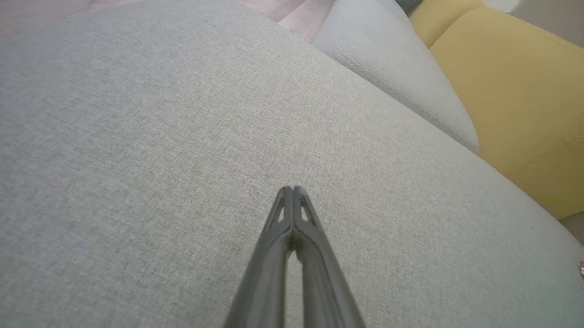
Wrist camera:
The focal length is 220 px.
Q1. What depth would a depth sensor at the camera report for pixel 96,208? Answer in a sentence.
A1. From the viewpoint of this photo, pixel 96,208 is 0.115m away.

Q2. Let me know the depth of pixel 291,138. Answer in a sentence.
A2. The camera's distance to pixel 291,138 comes out to 0.196m.

Q3. Give the depth of pixel 487,203 relative to the camera. Answer in a sentence.
A3. Seen from the camera, pixel 487,203 lies at a depth of 0.290m.

Q4. What's the camera's distance to pixel 207,200? Answer in a sentence.
A4. The distance between the lens and pixel 207,200 is 0.140m.

Q5. For this image, determine the depth of pixel 390,58. Answer in a sentence.
A5. The z-distance from the camera to pixel 390,58 is 0.589m.

Q6. camera to pixel 270,156 distance pls
Answer in a sentence.
A6. The distance between the lens and pixel 270,156 is 0.176m.

